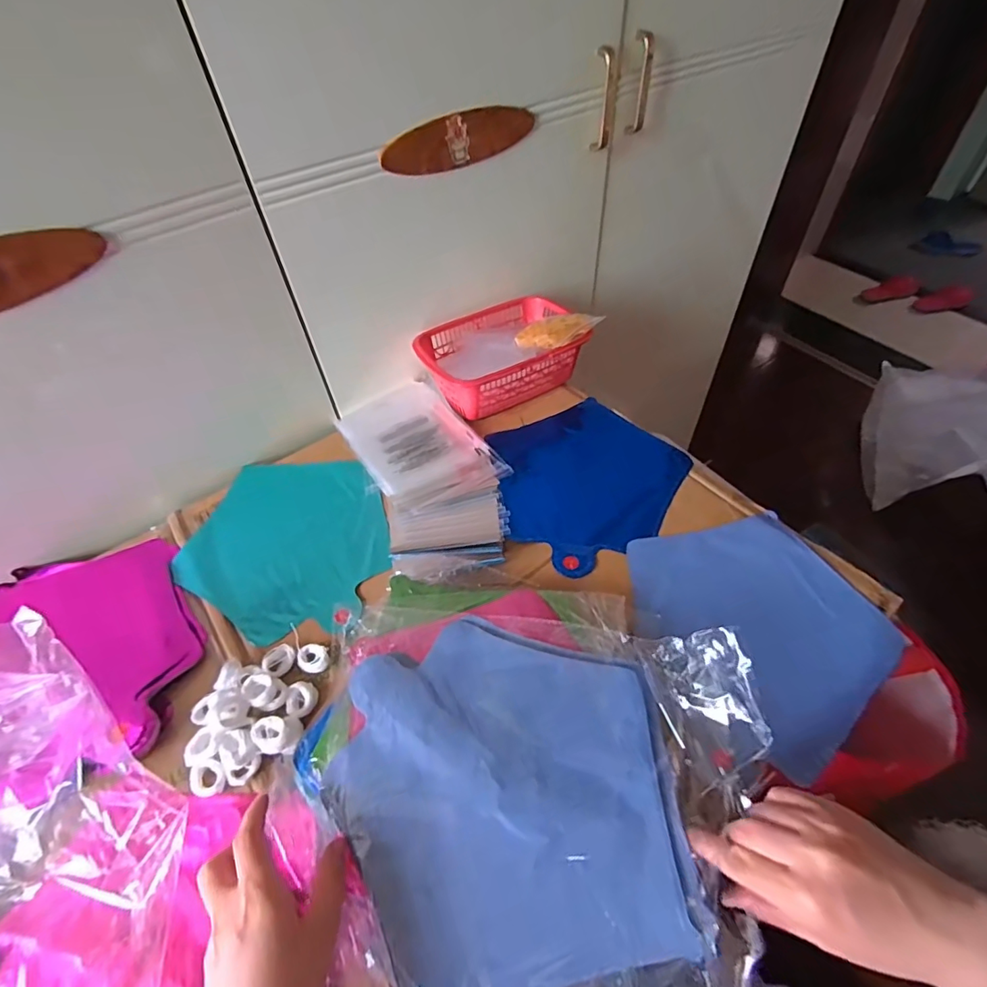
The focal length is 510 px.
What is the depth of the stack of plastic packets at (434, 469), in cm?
60.0
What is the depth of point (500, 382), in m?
0.646
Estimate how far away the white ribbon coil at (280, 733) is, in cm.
41.0
